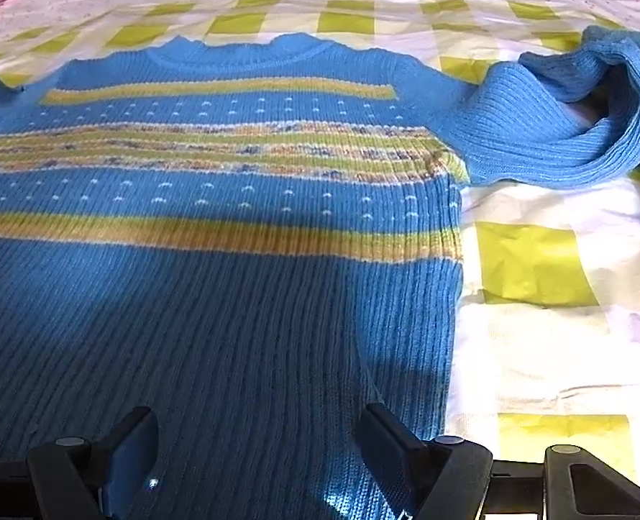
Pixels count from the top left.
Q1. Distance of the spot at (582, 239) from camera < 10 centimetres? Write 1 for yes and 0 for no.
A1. 0

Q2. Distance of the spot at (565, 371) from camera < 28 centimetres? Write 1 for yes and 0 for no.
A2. 1

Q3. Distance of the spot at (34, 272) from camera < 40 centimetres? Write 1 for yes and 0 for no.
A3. 1

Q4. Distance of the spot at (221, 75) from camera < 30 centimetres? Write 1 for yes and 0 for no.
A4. 0

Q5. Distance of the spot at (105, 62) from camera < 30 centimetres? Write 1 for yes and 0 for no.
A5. 0

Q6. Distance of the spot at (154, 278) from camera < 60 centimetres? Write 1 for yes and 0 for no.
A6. 1

